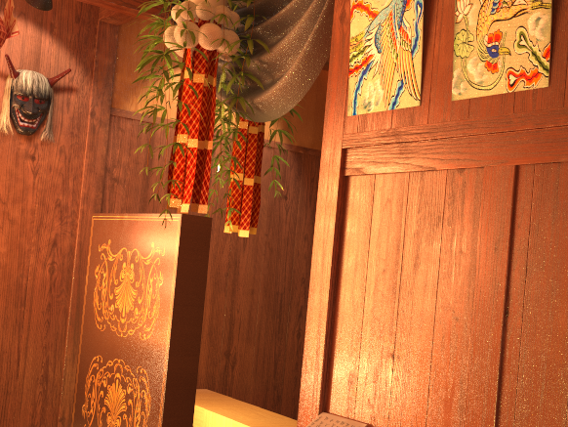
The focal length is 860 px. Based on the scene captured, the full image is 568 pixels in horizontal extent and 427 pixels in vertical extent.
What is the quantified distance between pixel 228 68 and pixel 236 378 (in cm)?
245

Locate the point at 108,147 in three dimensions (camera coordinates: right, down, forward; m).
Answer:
(-1.02, -0.39, 5.22)

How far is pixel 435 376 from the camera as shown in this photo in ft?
8.62

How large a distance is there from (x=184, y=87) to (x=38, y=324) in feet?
6.20

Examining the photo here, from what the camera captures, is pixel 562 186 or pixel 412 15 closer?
pixel 562 186

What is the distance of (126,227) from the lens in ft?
13.1

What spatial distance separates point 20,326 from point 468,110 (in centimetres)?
321

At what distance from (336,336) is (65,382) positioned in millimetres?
2502

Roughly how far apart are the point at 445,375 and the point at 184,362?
1.38m

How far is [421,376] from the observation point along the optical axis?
268 cm

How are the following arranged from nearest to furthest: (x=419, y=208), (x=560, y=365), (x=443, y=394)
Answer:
1. (x=560, y=365)
2. (x=443, y=394)
3. (x=419, y=208)

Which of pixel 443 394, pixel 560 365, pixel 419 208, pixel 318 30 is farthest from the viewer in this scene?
pixel 318 30

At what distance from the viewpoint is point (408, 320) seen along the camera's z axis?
2761 mm

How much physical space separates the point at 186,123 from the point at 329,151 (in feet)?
2.87

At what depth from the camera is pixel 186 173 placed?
3786mm

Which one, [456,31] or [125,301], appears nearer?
[456,31]

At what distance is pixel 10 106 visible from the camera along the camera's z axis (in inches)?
192

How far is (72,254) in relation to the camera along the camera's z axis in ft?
16.7

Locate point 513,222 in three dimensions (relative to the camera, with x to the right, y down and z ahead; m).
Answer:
(0.66, 0.02, 2.44)

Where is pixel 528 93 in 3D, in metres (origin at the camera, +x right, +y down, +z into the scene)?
(0.70, -0.34, 2.42)

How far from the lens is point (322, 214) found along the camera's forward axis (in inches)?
125

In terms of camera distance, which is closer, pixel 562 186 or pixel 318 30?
pixel 562 186

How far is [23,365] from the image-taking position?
493 centimetres
